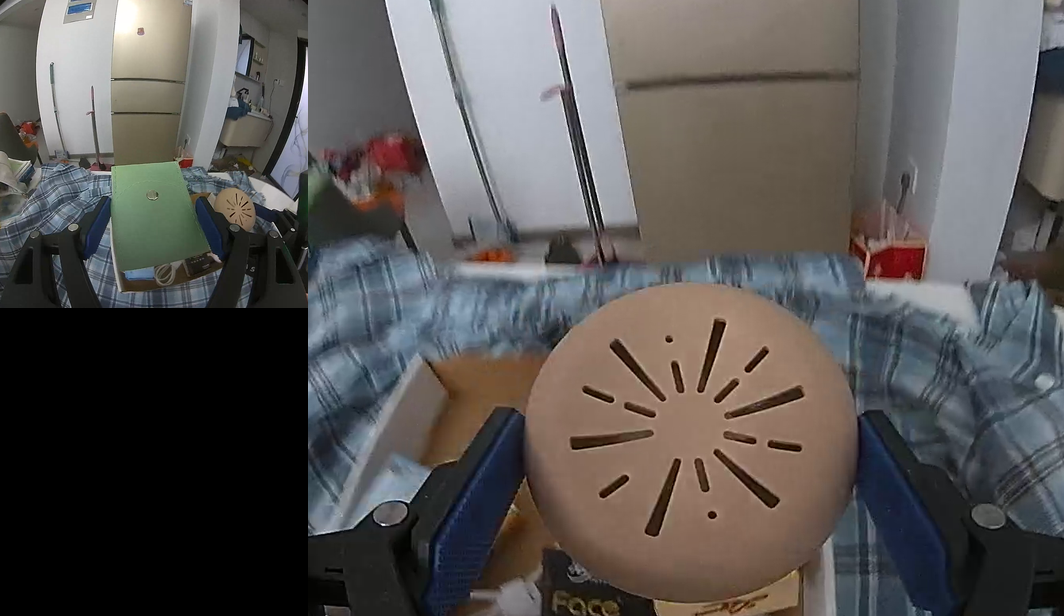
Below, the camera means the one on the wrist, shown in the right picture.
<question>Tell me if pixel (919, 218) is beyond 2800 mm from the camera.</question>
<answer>no</answer>
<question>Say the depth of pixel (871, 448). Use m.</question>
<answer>0.106 m, roughly.</answer>
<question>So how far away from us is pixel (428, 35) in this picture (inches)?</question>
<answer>Close to 52.2 in.</answer>
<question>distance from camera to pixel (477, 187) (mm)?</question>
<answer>Approximately 1726 mm.</answer>
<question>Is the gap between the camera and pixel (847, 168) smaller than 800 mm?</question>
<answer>no</answer>
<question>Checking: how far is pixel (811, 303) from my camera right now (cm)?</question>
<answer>Pixel (811, 303) sits about 33.5 cm away.</answer>
